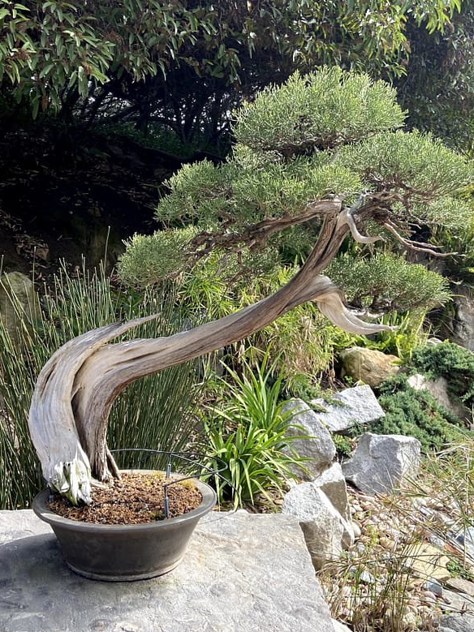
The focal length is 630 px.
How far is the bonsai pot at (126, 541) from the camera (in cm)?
135.2
